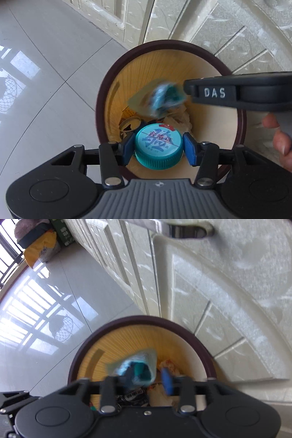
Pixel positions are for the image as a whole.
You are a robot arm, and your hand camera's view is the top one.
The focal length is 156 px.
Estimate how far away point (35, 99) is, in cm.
40.2
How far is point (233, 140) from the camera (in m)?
0.251
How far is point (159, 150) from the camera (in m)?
0.127
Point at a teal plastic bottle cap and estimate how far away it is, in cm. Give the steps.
Position in the image: (159, 145)
Edges: (134, 146), (182, 146)
Size in the image = 182 − 134 = 48 px
Physical size ≈ 4.2 cm
Depth = focal length × physical size / size in the image = 156 × 4.2 / 48 = 13.7 cm
